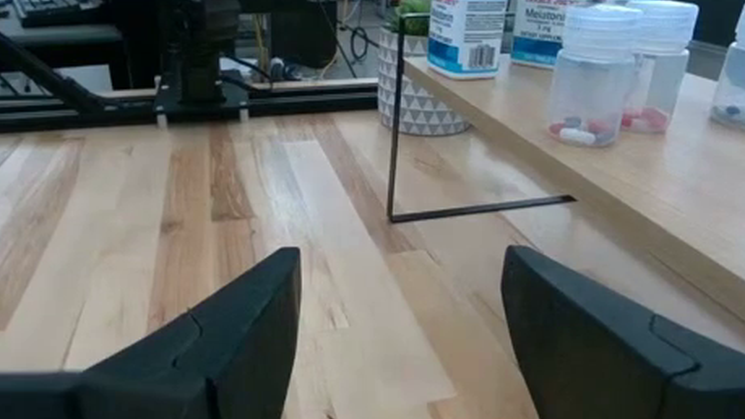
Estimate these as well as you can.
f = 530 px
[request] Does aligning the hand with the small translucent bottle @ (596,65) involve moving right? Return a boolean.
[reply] true
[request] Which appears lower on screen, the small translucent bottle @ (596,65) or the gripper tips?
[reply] the gripper tips
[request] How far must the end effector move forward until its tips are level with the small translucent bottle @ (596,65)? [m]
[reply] about 0.144 m
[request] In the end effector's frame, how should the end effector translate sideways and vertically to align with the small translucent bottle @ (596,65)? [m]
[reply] 0.098 m to the right / 0.022 m up
